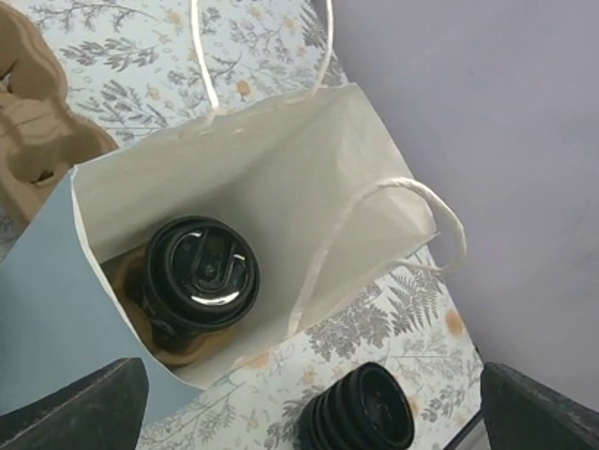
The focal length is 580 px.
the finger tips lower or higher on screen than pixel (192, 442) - higher
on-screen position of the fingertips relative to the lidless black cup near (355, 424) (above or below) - above
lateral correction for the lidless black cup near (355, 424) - right
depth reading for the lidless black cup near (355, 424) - 52.2 centimeters
